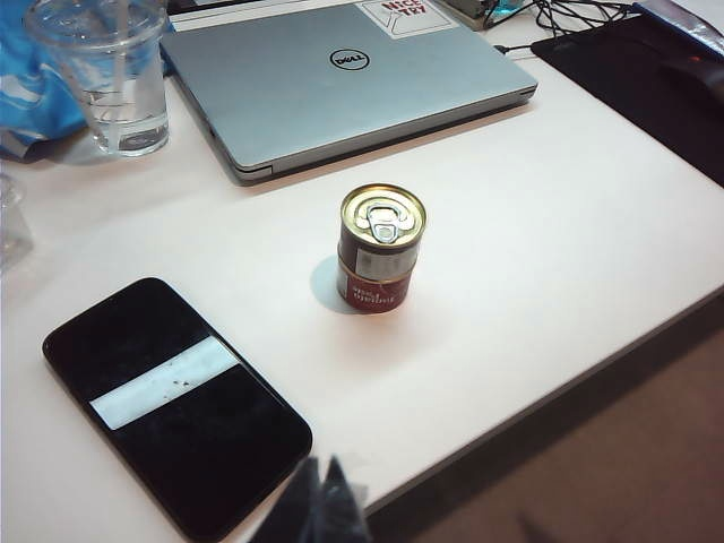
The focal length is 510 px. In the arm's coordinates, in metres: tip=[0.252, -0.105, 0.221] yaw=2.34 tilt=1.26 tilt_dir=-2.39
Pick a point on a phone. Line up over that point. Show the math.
Phone: at (207, 434)
Going straight down, the gripper lands: below the image
Error right in the image ≈ -0.075 m
Error up in the image ≈ 0.091 m
Image right, in the arm's axes = (cos(yaw), sin(yaw)) = (cos(2.34), sin(2.34)) = (-0.696, 0.718)
Image up, in the arm's axes = (-sin(yaw), cos(yaw)) = (-0.718, -0.696)
Move = error right · image right + error up · image up = -0.075 · (-0.696, 0.718) + 0.091 · (-0.718, -0.696) = (-0.013, -0.117) m
Goal = tip + move = (0.252, -0.105) + (-0.013, -0.117) = (0.239, -0.222) m
Length of the move = √((-0.013)² + (-0.117)²) = 0.118 m
Already lined up (within 0.02 m)? 0.118 ≥ 0.02, so no
